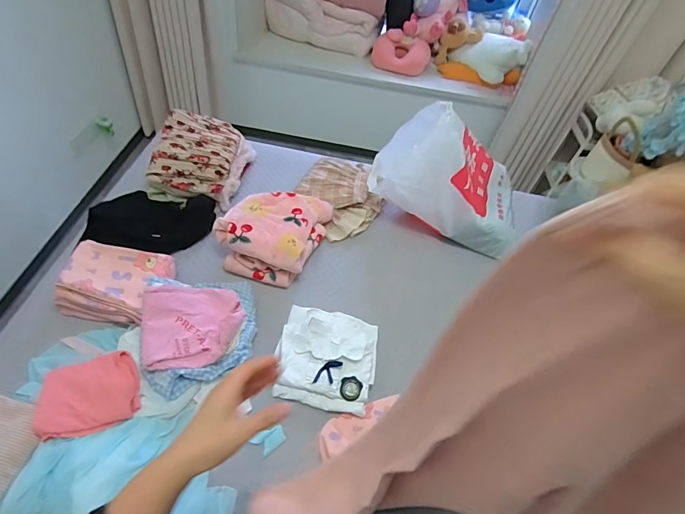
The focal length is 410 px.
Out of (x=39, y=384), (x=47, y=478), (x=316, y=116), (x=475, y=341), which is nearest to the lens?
(x=475, y=341)

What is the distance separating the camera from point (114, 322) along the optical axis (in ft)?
3.236

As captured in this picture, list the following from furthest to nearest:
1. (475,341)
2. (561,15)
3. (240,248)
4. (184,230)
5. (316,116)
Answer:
(316,116)
(561,15)
(184,230)
(240,248)
(475,341)

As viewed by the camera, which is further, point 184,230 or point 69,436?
point 184,230

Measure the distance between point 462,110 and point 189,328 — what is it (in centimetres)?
186.8

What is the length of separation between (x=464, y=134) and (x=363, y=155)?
4.532ft

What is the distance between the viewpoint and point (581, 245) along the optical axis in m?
0.247

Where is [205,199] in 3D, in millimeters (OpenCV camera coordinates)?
(-431, -178, 1246)

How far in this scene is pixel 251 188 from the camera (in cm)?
142.2

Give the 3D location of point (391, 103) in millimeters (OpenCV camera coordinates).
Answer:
(259, -852, 2329)

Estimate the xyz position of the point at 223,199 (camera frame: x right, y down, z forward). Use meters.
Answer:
(-0.381, -0.180, 1.266)

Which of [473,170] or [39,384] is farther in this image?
[473,170]

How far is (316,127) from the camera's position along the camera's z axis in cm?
247.1

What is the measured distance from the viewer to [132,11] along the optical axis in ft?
6.003

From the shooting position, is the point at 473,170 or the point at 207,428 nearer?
the point at 207,428

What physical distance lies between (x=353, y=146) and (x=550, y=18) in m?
1.117

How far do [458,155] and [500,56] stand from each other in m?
1.276

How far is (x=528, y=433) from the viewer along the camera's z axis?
0.361 metres

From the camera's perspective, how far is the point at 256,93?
7.448 feet

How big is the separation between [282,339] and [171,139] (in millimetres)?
737

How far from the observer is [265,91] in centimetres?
228.4

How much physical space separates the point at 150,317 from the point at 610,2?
6.454ft

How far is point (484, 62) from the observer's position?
7.059ft
